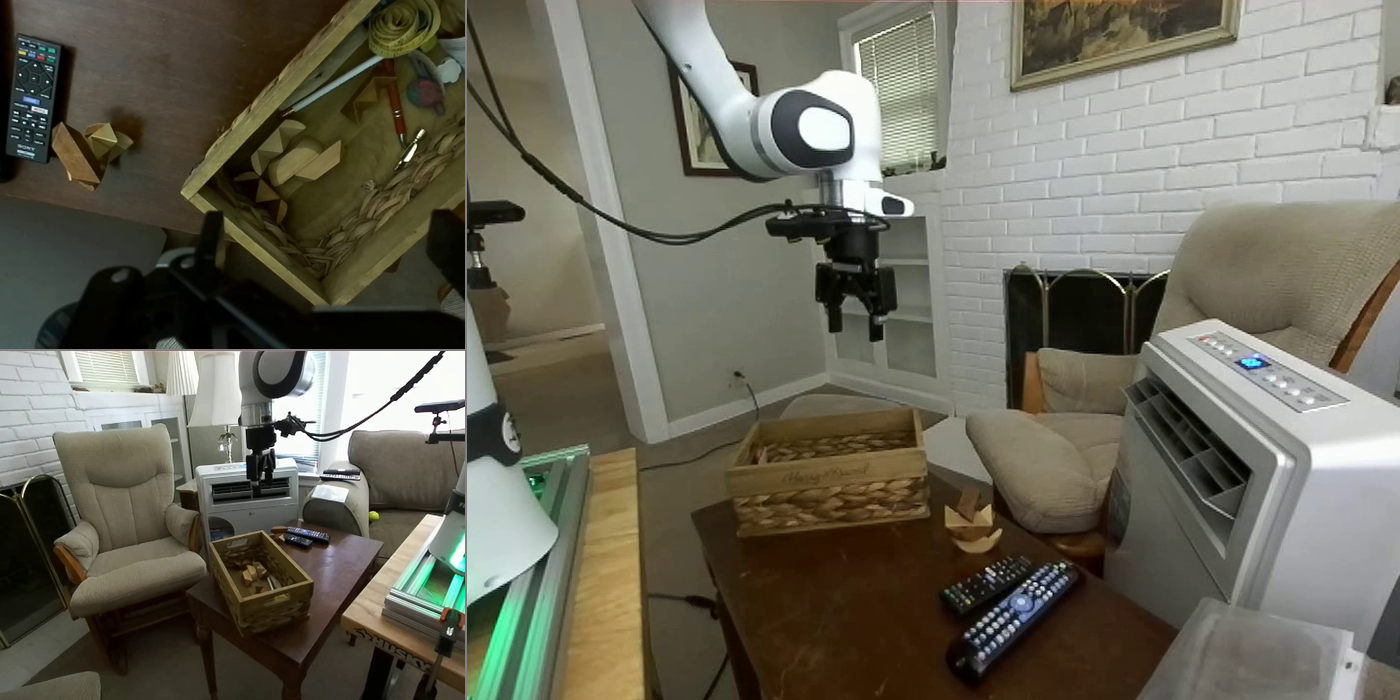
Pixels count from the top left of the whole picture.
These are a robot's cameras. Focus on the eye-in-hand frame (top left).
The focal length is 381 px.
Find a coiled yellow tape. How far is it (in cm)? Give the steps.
Position in the image: (405, 26)
Endpoints: (389, 4), (417, 48)
Span in pixels = sqrt((417 - 389)**2 + (48 - 4)**2) = 52 px
Physical span ~ 4.9 cm
Distance from the camera = focal length * physical span / span in pixels = 381 * 4.9 / 52 = 35.9 cm
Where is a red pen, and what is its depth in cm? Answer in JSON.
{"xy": [396, 106], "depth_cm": 42.4}
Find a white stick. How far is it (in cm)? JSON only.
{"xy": [337, 82], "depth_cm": 40.2}
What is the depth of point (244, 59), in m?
0.417
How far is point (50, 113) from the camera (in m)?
0.405
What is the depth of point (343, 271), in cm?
40.5
